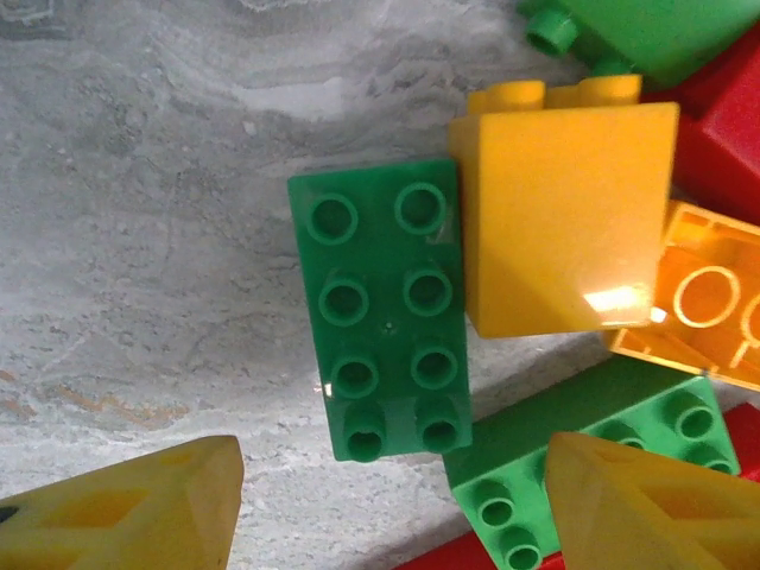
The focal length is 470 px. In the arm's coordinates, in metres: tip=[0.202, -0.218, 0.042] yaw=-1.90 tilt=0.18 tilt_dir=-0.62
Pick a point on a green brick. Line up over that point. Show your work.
Green brick: at (378, 238)
Where the gripper would land: (390, 438)
Offset right in the image ≈ -0.002 m
Offset up in the image ≈ 0.044 m
Image right, in the arm's axes = (cos(yaw), sin(yaw)) = (cos(-1.90), sin(-1.90)) = (-0.323, -0.946)
Image up, in the arm's axes = (-sin(yaw), cos(yaw)) = (0.946, -0.323)
Move = offset right * image right + offset up * image up = -0.002 * (-0.323, -0.946) + 0.044 * (0.946, -0.323) = (0.042, -0.012) m
Goal = tip + move = (0.202, -0.218) + (0.042, -0.012) = (0.244, -0.230) m
Distance to move = sqrt(0.042^2 + (-0.012)^2) = 0.044 m
Already lined up (within 0.02 m)? 0.044 >= 0.02, so no
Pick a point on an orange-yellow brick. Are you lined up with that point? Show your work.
Orange-yellow brick: at (565, 166)
Where the gripper would land: (390, 438)
Offset right in the image ≈ 0.028 m
Offset up in the image ≈ 0.056 m
Image right, in the arm's axes = (cos(yaw), sin(yaw)) = (cos(-1.90), sin(-1.90)) = (-0.323, -0.946)
Image up, in the arm's axes = (-sin(yaw), cos(yaw)) = (0.946, -0.323)
Move = offset right * image right + offset up * image up = 0.028 * (-0.323, -0.946) + 0.056 * (0.946, -0.323) = (0.044, -0.045) m
Goal = tip + move = (0.202, -0.218) + (0.044, -0.045) = (0.246, -0.263) m
Distance to move = sqrt(0.044^2 + (-0.045)^2) = 0.063 m
Lined up (within 0.02 m)? 0.063 >= 0.02, so no
